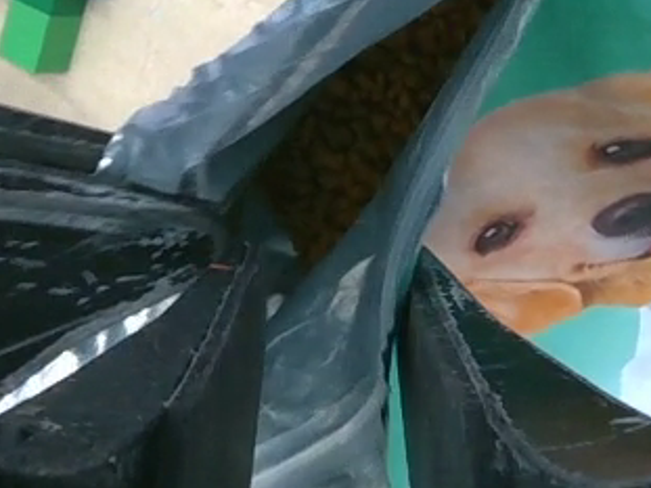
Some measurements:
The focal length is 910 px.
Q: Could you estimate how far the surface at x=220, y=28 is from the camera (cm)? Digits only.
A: 52.3
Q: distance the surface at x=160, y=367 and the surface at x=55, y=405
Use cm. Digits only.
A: 1.3
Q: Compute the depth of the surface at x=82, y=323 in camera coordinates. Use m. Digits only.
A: 0.142
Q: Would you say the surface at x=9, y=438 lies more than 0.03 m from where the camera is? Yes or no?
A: Yes
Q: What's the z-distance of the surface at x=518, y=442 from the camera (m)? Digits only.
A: 0.074
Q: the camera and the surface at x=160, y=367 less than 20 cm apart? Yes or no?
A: Yes
